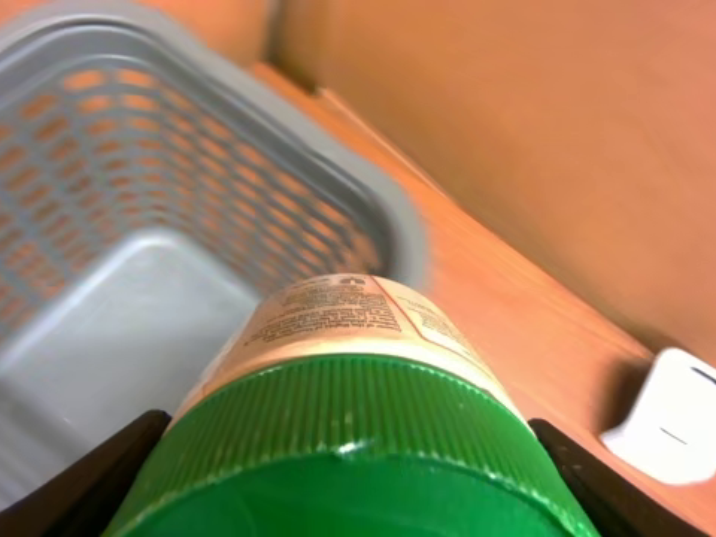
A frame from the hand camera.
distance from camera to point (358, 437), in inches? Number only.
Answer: 2.2
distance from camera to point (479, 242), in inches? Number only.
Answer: 25.8
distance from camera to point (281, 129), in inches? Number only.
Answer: 12.9
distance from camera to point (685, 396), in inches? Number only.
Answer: 21.2
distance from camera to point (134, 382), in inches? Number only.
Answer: 18.2
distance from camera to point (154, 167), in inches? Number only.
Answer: 17.5
